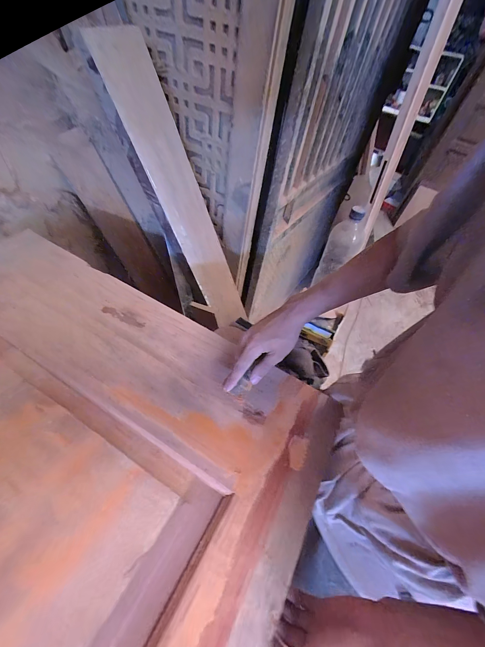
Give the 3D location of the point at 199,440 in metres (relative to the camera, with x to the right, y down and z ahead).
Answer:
(-0.064, 0.173, 0.389)

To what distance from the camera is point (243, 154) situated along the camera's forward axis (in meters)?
0.721

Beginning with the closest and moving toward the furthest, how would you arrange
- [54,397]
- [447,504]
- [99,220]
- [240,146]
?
[447,504] < [54,397] < [240,146] < [99,220]

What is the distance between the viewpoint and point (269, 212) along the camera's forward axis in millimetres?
879

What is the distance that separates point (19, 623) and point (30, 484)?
0.129m

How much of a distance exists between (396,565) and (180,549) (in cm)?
26.8

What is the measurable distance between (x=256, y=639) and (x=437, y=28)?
1628 millimetres

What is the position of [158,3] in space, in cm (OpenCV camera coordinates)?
(-19.9, -76.1, 62.2)

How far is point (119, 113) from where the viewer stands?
0.558 meters

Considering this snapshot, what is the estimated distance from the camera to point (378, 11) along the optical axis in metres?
0.817

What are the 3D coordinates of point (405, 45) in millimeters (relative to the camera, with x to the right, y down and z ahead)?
(708, -1207, 1136)

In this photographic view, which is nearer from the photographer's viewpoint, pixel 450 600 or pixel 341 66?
pixel 450 600

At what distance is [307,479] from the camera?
14.79 inches

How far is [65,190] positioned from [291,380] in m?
1.026

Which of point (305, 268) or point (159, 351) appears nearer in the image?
point (159, 351)

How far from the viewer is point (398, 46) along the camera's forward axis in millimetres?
1088

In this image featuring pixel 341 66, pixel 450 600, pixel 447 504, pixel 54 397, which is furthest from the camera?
pixel 341 66

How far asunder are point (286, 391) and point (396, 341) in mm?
189

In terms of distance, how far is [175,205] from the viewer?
68.3cm

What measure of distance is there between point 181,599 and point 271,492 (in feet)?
0.477

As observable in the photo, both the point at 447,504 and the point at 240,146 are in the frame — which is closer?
the point at 447,504

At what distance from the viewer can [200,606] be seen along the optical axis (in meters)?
0.283

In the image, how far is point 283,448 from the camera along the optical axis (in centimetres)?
39.3
